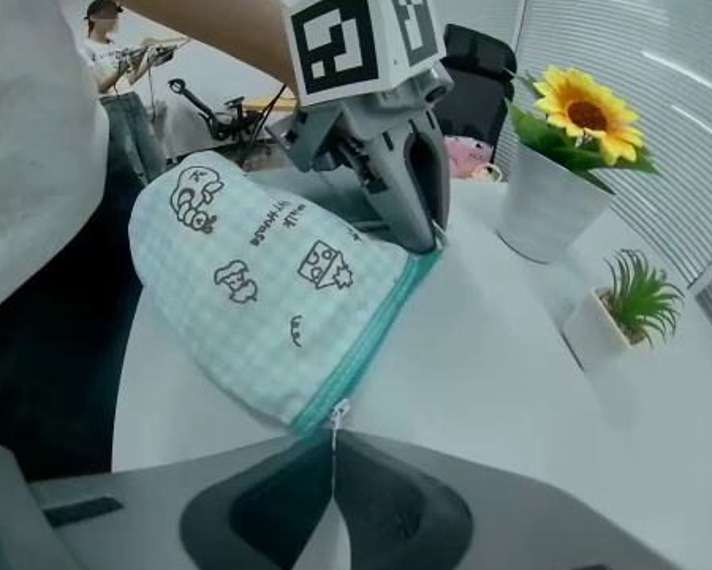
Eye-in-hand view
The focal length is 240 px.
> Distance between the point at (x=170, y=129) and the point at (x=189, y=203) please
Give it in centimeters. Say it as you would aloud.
Three hundred six centimetres.
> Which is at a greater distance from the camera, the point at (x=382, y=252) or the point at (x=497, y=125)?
The point at (x=497, y=125).
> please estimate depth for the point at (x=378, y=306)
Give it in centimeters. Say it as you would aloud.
Fourteen centimetres.
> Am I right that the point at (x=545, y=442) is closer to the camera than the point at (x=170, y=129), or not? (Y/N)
Y.
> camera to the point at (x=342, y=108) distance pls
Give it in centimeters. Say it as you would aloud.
Twelve centimetres.
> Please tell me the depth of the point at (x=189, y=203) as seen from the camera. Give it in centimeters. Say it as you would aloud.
Twelve centimetres.
